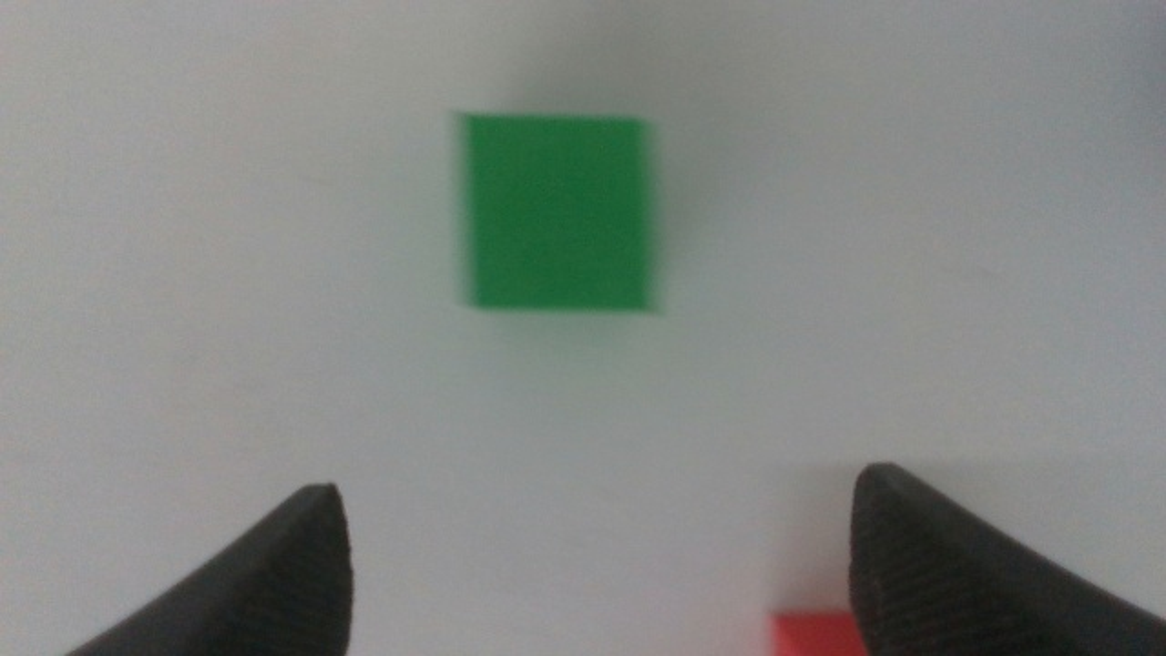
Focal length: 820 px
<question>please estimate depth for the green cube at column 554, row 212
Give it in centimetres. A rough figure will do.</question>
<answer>Approx. 21 cm.</answer>
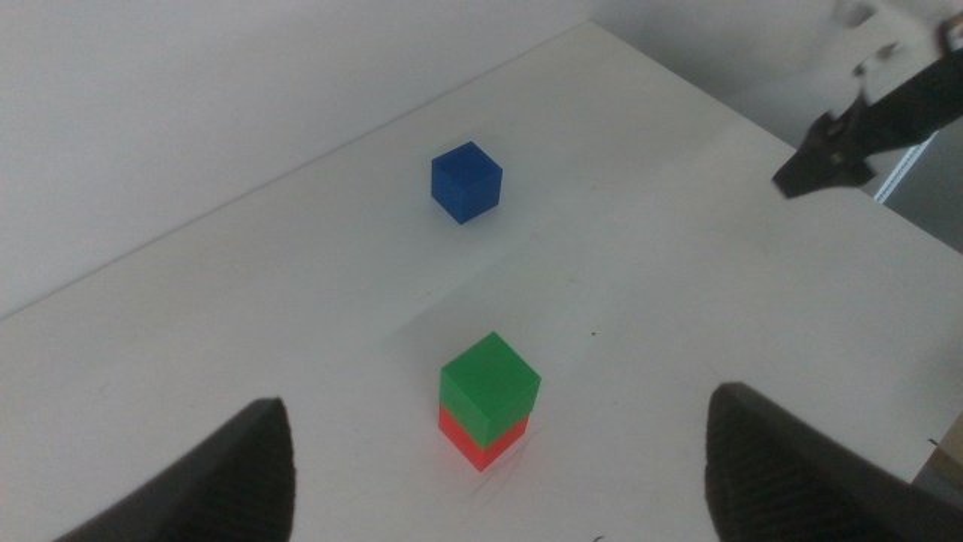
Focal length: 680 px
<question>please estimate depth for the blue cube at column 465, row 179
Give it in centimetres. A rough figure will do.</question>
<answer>Approx. 68 cm.</answer>
